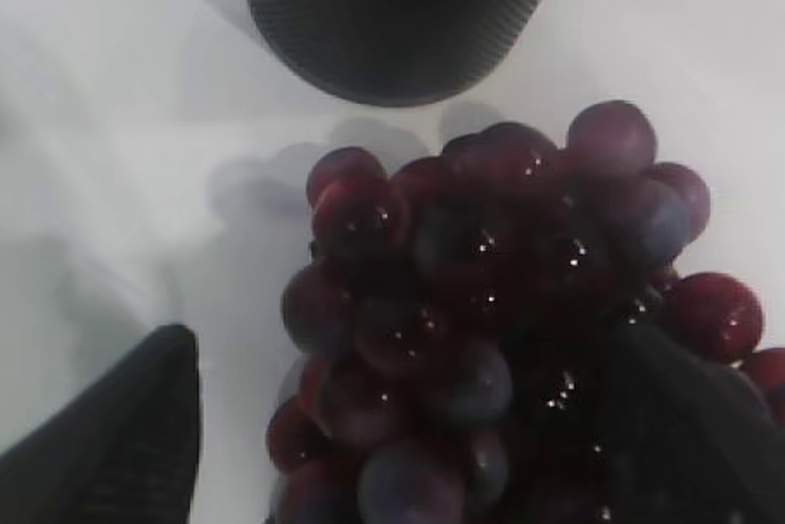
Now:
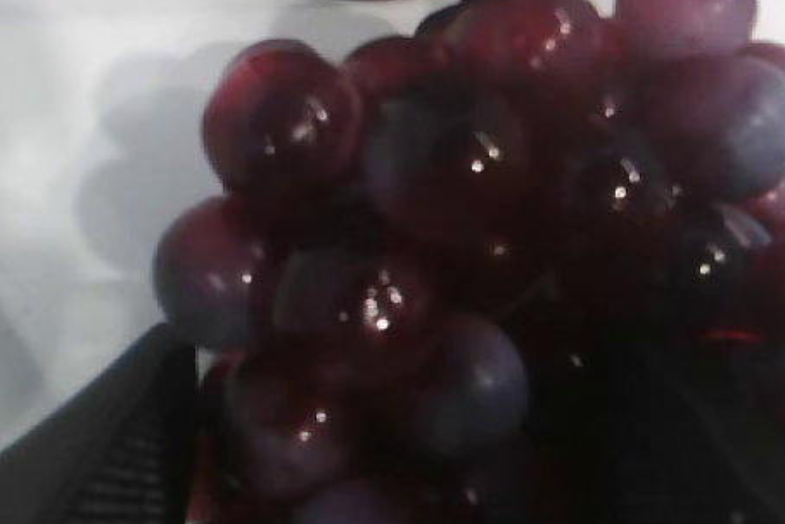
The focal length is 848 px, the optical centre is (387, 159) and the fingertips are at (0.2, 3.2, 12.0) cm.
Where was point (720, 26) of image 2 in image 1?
[631, 157]
